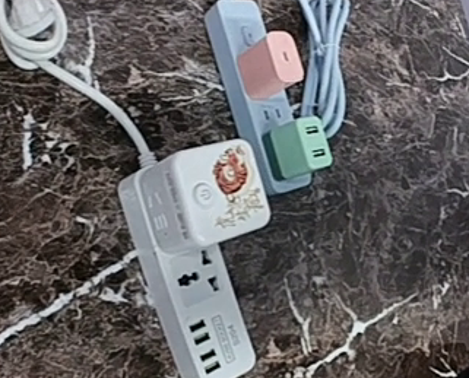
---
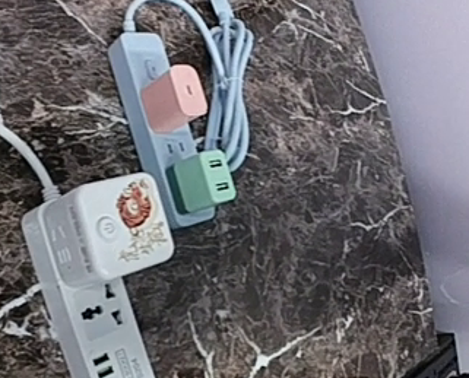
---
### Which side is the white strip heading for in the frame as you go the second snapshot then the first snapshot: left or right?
Right.

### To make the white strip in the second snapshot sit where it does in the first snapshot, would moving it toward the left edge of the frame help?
No.

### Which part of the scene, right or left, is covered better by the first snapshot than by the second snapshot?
Left.

